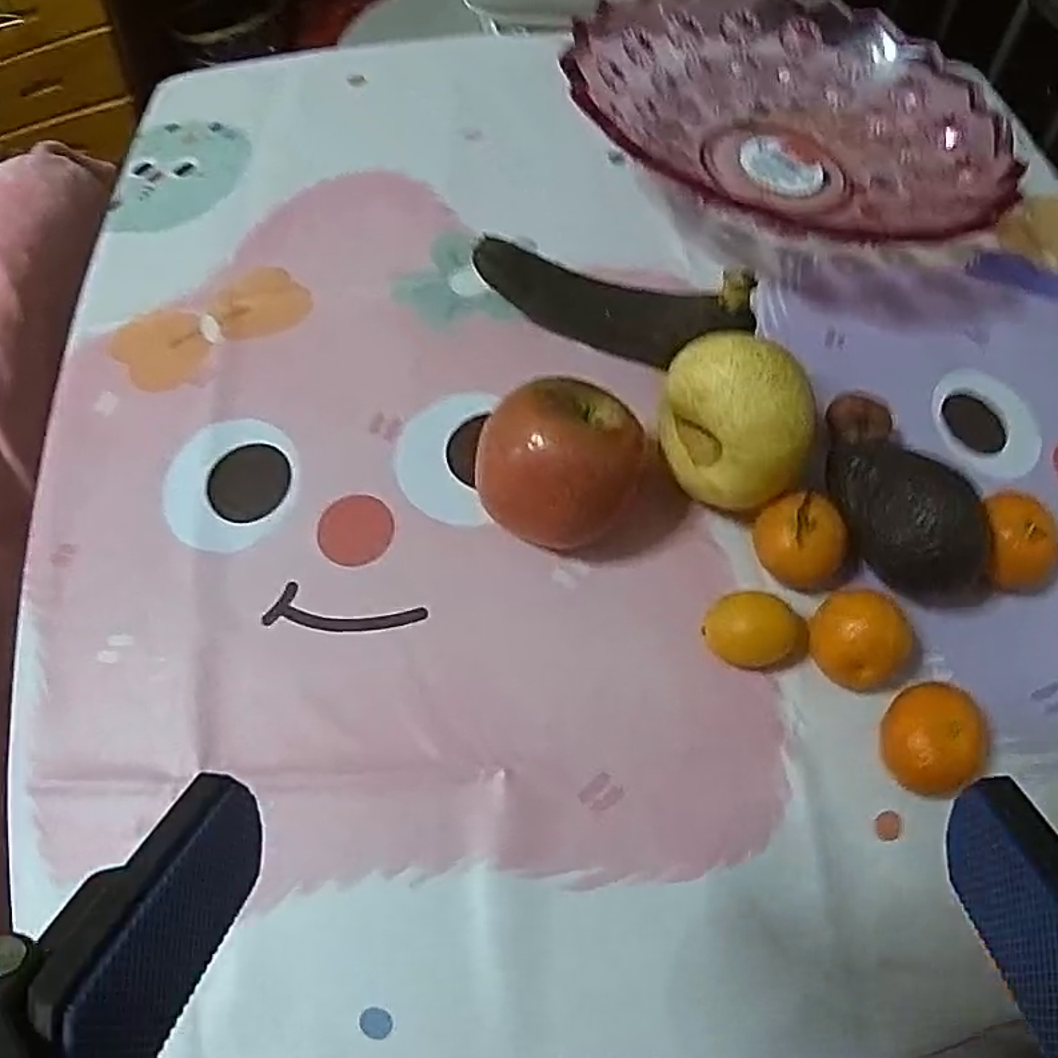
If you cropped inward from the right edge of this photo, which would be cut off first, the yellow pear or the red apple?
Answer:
The yellow pear
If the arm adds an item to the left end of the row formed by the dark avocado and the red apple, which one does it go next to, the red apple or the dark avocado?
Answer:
The red apple
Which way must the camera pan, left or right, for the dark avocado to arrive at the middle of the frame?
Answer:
Right
